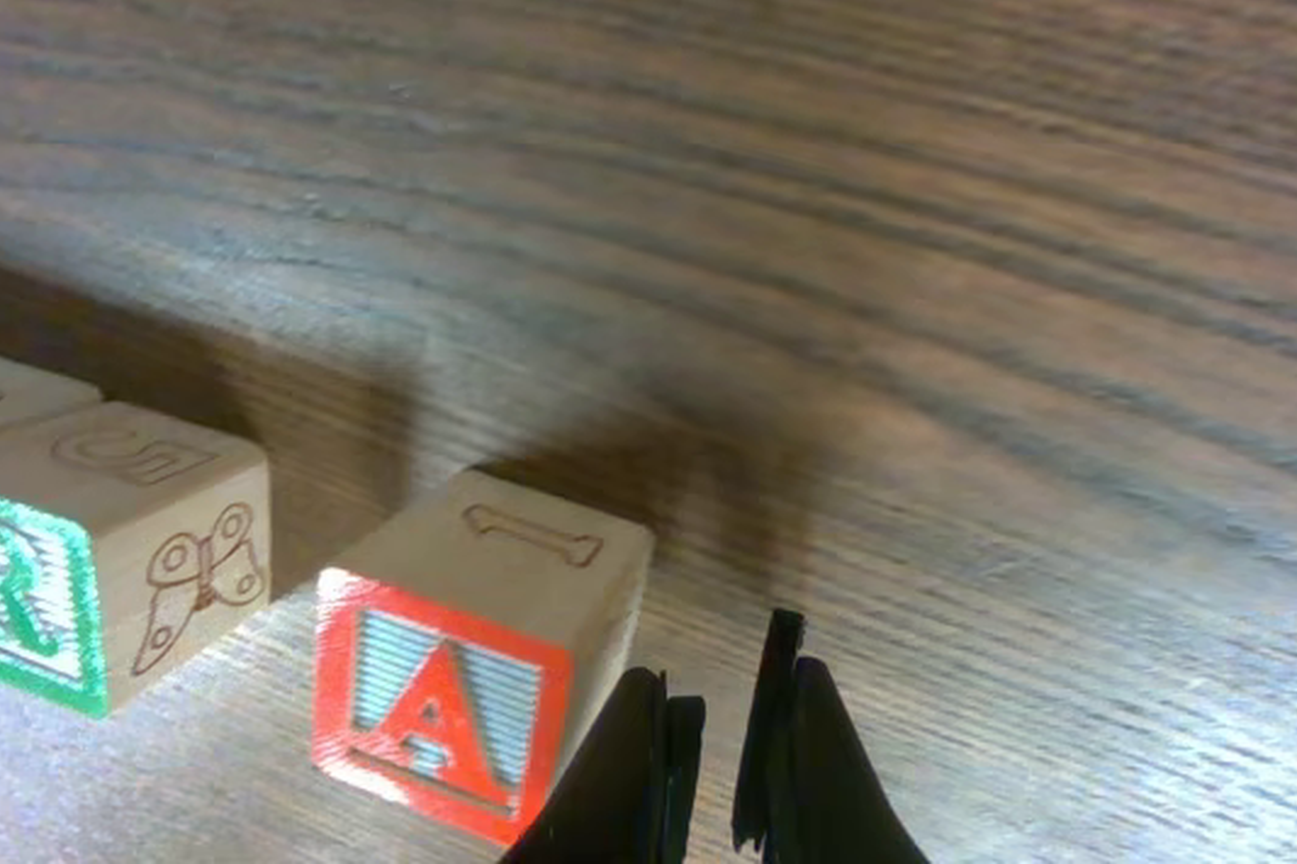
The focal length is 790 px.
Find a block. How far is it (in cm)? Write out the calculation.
Position in the image: (478, 604)
Edge pixels: (411, 805), (516, 488)
Apparent size = sqrt((516 - 411)^2 + (805 - 488)^2) = 334 px
True size ≈ 4.1 cm
Depth = focal length * true size / apparent size = 790 * 4.1 / 334 = 9.7 cm
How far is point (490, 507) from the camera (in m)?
0.10
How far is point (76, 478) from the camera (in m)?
0.10
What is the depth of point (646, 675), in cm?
8.6
